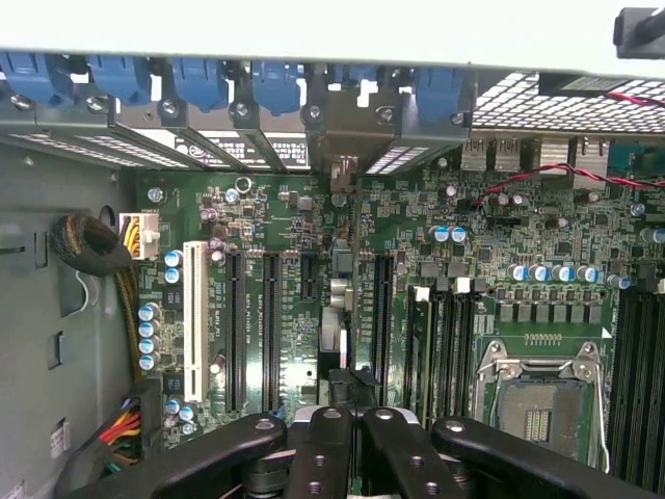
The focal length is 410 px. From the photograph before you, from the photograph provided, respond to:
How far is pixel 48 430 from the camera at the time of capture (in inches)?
6.51

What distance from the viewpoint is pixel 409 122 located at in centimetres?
11.7

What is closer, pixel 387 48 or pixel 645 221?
pixel 387 48

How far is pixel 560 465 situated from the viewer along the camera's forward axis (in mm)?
79

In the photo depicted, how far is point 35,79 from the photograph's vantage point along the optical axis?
0.330 feet

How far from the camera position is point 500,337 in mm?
235

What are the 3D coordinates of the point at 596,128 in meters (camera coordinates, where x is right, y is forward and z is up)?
(0.120, 0.182, 0.057)

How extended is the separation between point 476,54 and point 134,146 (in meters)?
0.124

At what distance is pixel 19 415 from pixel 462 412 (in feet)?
0.700

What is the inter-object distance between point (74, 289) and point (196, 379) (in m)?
0.078

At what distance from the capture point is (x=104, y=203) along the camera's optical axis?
0.203 meters

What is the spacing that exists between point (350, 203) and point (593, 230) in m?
0.140

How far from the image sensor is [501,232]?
0.230m

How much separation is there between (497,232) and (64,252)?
211mm

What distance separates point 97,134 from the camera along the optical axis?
123mm

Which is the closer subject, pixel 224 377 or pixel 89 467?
pixel 89 467

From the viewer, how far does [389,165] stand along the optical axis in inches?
7.18

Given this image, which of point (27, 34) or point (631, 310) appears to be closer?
point (27, 34)

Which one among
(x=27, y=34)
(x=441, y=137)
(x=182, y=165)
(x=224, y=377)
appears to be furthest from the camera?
(x=224, y=377)

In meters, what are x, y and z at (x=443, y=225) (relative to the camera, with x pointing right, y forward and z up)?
(0.062, 0.229, 0.016)

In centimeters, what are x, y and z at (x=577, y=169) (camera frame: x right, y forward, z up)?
(11.5, 19.0, 3.9)

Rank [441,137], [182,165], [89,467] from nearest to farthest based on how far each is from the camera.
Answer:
[441,137]
[89,467]
[182,165]

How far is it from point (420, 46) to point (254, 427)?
0.087 meters
